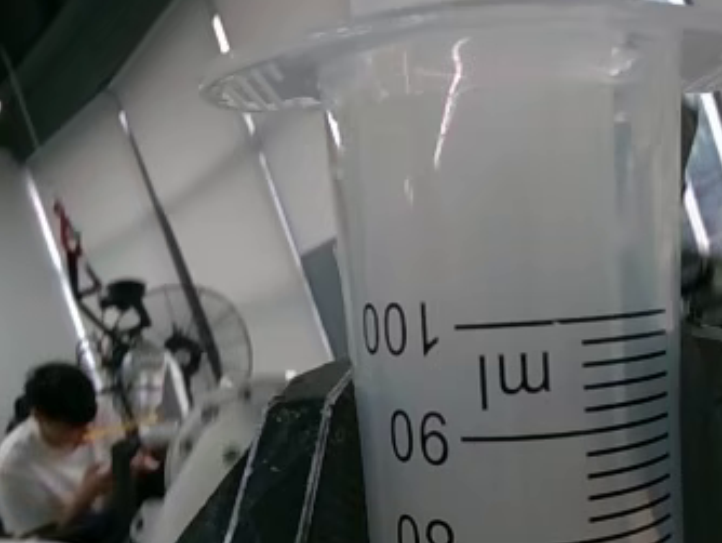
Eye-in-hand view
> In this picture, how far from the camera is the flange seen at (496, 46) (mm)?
approximately 77 mm
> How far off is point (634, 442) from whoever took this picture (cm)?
approximately 7.7 cm
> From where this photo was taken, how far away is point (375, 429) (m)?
approximately 0.083 m
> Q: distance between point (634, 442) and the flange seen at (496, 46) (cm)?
approximately 3.8 cm
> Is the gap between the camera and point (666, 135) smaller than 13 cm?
yes
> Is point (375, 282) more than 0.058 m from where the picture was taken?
yes
